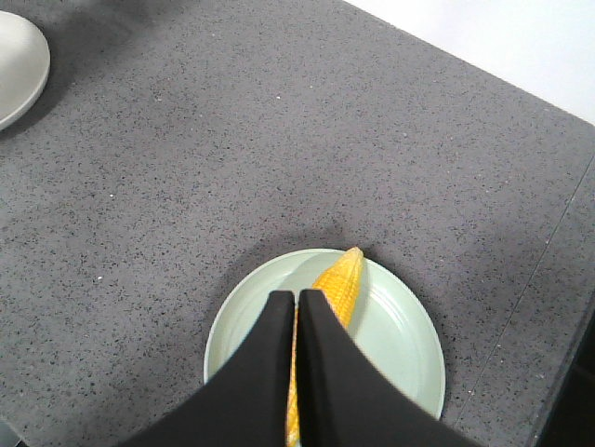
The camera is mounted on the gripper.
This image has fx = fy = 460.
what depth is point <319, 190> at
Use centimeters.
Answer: It's 48.3 cm away.
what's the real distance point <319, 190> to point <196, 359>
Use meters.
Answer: I get 0.204 m.
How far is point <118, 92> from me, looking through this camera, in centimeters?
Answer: It's about 53.5 cm away.
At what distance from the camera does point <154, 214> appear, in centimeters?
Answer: Around 46.5 cm.
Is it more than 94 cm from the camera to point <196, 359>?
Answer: no
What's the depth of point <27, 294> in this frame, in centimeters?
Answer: 42.5 cm or so.
